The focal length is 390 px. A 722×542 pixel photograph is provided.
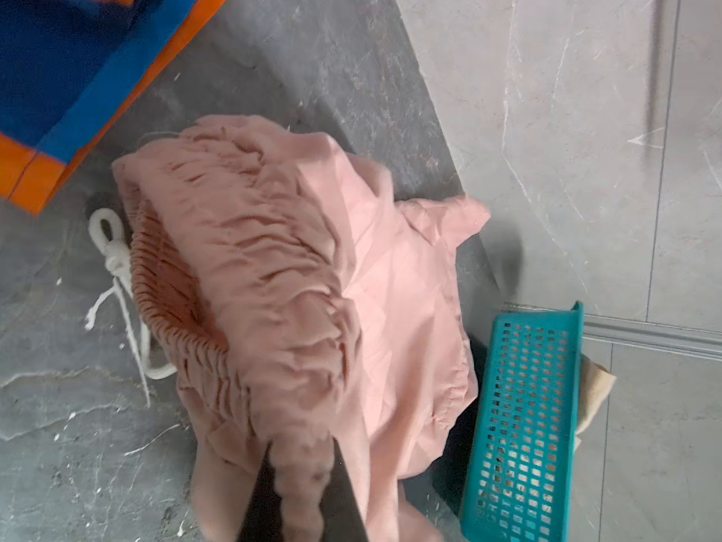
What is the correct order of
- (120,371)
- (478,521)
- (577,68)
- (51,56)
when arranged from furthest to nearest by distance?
1. (478,521)
2. (577,68)
3. (120,371)
4. (51,56)

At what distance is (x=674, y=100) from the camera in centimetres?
44.4

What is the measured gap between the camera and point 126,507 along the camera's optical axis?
196 mm

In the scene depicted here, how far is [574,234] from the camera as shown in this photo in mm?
664

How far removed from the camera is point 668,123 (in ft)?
1.537

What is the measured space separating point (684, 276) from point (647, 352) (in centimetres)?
19.9

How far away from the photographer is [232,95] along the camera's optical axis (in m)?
0.233

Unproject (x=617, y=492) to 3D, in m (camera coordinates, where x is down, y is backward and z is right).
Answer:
(0.337, -0.739, 0.412)

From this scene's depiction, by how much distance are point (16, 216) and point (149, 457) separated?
13.5cm

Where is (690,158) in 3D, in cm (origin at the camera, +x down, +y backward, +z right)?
(-12.0, -49.7, 36.4)

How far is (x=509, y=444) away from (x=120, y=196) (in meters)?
0.538

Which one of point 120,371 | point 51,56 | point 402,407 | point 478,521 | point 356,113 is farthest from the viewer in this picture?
point 478,521

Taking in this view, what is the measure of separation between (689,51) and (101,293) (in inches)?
20.59

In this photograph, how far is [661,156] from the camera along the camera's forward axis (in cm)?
50.4

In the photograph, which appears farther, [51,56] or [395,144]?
[395,144]

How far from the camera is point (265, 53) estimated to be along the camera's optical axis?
254mm

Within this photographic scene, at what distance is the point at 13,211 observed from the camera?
0.142m

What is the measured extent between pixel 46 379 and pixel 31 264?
0.161 ft

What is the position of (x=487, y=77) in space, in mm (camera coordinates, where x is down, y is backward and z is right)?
(-213, -474, 143)

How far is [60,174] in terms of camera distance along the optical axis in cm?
12.5

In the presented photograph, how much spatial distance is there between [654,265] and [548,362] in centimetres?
24.3

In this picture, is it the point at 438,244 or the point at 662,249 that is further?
the point at 662,249

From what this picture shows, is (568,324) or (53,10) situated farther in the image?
(568,324)
